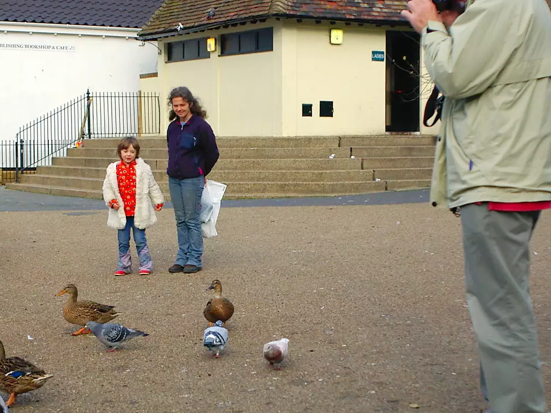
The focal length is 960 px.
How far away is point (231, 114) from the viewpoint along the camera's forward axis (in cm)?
2525

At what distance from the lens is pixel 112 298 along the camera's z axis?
888cm

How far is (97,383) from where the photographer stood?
598 cm

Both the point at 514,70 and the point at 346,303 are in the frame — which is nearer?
the point at 514,70

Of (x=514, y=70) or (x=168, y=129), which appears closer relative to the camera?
(x=514, y=70)

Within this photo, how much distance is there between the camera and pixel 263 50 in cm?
2398

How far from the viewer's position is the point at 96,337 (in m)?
7.06

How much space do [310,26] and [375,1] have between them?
181 cm

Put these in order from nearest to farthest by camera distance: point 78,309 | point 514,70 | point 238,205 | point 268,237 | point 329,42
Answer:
point 514,70 < point 78,309 < point 268,237 < point 238,205 < point 329,42

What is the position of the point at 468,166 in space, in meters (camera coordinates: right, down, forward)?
(0.86, -0.18, 4.28)

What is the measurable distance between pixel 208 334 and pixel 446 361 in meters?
1.54

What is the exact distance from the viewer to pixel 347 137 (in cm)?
2252

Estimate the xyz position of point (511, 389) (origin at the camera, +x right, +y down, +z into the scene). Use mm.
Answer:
(1033, 802, 4231)

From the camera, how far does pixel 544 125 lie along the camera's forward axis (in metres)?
4.26

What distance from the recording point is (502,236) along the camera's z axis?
4212 millimetres

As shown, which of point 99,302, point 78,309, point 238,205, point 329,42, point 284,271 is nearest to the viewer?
point 78,309

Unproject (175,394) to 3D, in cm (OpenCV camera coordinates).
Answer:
(-59, 110, 566)

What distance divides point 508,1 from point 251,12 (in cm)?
1962

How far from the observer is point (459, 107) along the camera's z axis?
172 inches

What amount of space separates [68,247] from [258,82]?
12528 millimetres

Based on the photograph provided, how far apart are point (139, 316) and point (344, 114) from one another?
16863 millimetres

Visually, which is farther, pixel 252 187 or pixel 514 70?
pixel 252 187

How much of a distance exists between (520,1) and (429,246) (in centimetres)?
779
